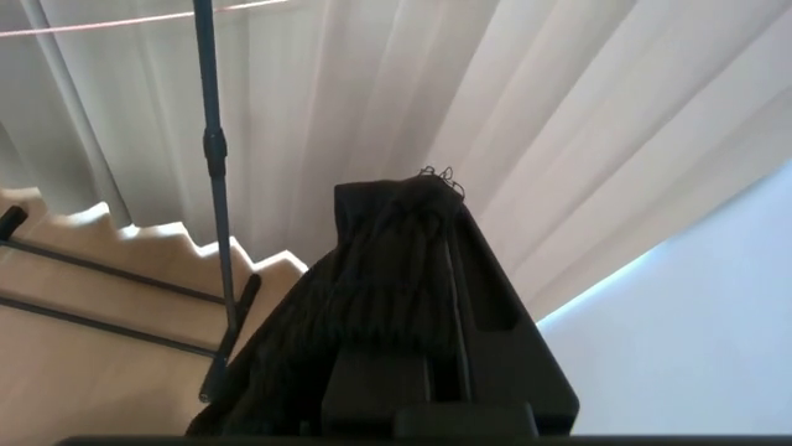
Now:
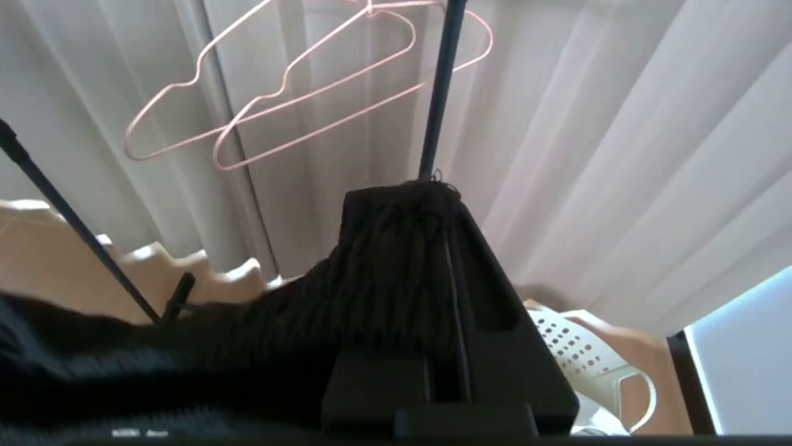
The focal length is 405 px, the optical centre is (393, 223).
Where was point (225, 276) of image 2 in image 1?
[67, 219]
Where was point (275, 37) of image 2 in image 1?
out of view
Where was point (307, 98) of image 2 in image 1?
[134, 22]
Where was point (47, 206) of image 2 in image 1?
out of view
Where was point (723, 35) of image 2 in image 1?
[543, 34]
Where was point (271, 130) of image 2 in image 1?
[100, 54]
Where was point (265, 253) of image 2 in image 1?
[109, 198]
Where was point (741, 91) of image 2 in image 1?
[563, 97]
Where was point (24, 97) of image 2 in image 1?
out of view
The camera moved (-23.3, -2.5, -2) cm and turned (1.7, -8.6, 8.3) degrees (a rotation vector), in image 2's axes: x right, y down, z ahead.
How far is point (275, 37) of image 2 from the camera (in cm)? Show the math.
Match in image 1: out of view, so can't triangulate
Depth: about 77.0 cm
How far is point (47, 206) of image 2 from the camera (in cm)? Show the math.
Match in image 1: out of view, so can't triangulate
Depth: about 153.0 cm
